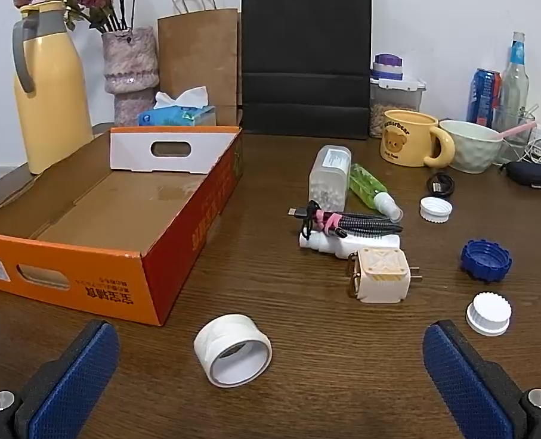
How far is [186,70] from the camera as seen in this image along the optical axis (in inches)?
29.05

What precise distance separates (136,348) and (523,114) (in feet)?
2.675

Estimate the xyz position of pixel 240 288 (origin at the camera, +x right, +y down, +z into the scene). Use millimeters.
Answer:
(-26, 60, 314)

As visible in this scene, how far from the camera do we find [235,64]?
703 mm

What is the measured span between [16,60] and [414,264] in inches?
24.18

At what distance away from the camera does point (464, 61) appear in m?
0.663

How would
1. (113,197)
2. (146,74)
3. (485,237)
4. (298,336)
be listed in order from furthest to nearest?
(146,74) → (113,197) → (485,237) → (298,336)

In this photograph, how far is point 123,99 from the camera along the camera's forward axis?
0.750m

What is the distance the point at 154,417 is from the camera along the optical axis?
201 millimetres

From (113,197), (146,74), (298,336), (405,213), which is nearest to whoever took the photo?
(298,336)

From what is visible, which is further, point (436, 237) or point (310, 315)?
point (436, 237)

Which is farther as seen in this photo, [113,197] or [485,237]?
[113,197]

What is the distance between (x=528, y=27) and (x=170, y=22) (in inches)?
31.90

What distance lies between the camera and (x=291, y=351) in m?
0.252

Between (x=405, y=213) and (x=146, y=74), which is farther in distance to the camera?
(x=146, y=74)

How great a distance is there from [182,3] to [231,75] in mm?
230

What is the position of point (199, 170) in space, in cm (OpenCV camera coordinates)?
(-10.5, -7.3, 53.1)

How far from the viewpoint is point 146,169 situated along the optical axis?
1.781ft

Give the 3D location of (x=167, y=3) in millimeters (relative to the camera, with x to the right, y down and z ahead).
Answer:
(-239, -500, 722)

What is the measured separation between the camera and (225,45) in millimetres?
693

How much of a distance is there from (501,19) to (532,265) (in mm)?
599

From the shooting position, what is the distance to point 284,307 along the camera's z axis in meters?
0.292

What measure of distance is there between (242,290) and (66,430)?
0.247m
